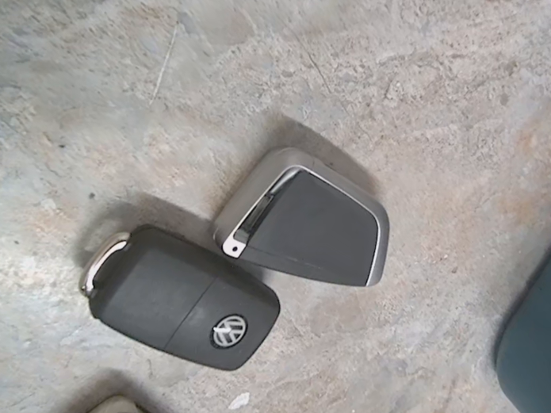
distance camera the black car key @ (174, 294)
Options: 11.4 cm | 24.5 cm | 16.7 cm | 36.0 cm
16.7 cm
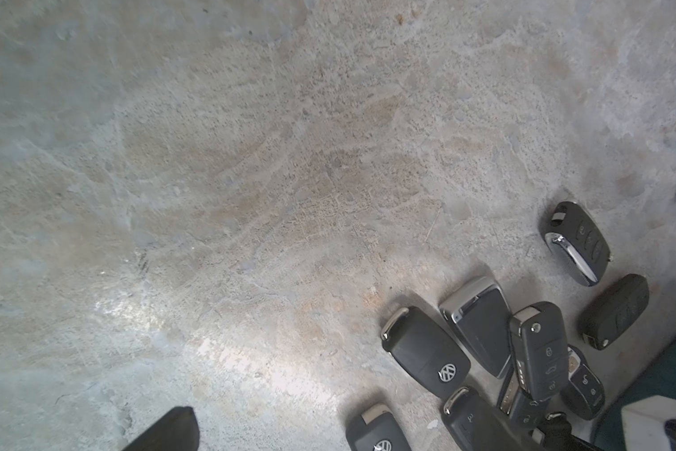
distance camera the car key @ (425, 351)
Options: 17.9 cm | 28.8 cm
17.9 cm
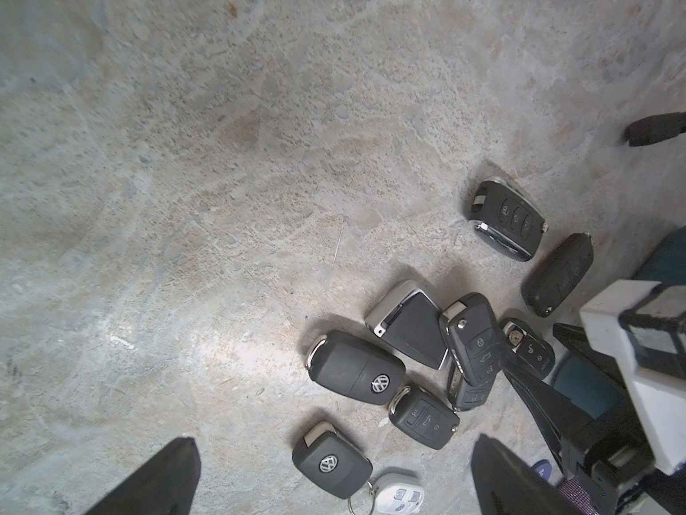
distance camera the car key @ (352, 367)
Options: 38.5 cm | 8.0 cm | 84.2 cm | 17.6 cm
17.6 cm
